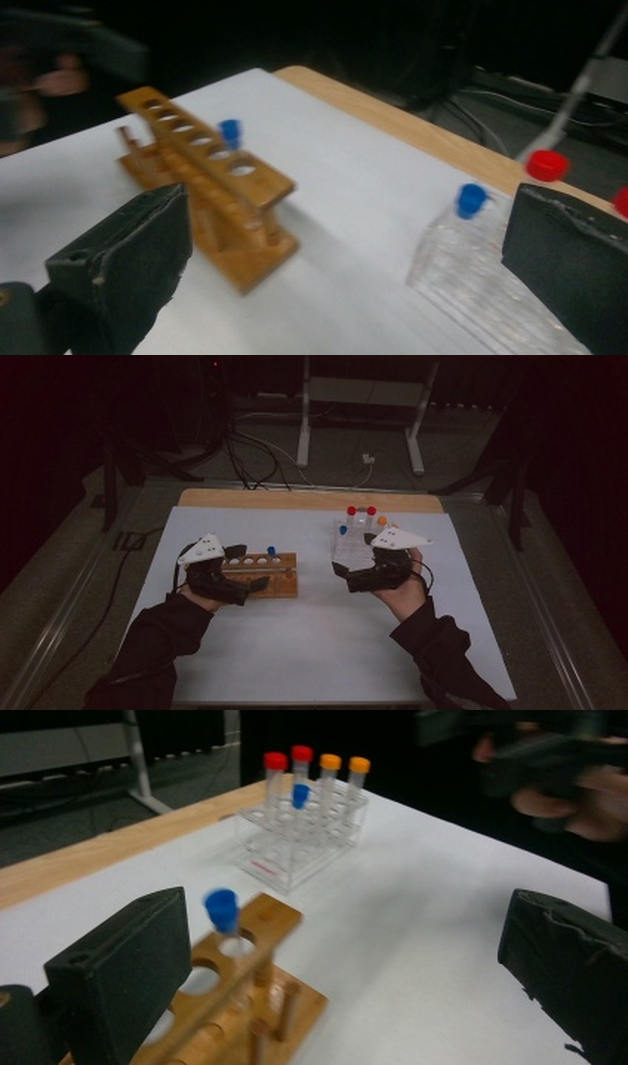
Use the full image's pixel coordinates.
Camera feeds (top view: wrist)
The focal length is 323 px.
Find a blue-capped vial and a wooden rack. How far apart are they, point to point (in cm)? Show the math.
Blue-capped vial: at (471, 200), depth ≈ 19.1 cm
Wooden rack: at (215, 195), depth ≈ 33.4 cm
Offset across the image ≈ 19.6 cm
Depth offset = 33.4 − 19.1 = 14.3 cm
Straight-line distance = √(offset across the image² + depth offset²) = √(19.6² + 14.3²) = 24.3 cm
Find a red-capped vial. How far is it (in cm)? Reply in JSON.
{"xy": [545, 165], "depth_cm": 19.6}
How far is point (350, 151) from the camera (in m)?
0.414
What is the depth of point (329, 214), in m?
0.335
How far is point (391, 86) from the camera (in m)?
1.606
